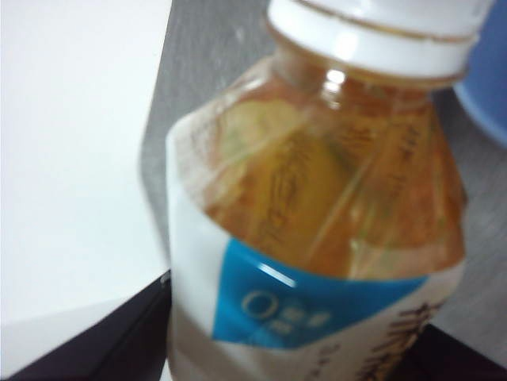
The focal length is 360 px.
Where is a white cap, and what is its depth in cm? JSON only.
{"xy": [414, 39], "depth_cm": 25.5}
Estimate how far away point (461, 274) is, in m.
0.237
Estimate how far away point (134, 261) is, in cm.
80.3
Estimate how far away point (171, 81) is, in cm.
61.9
